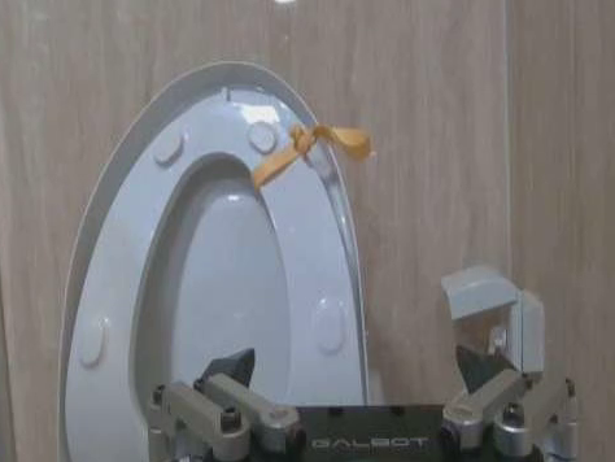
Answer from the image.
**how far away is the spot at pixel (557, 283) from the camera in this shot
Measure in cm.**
Around 62.3 centimetres.

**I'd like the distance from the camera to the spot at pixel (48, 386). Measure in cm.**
It's about 93.3 centimetres away.

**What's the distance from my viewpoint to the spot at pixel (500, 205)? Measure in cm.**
Around 82.0 centimetres.

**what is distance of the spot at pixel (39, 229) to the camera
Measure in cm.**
Somewhere near 93.7 centimetres.

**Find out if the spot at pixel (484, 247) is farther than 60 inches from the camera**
no

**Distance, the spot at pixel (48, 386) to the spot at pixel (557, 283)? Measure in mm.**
roughly 1003 millimetres

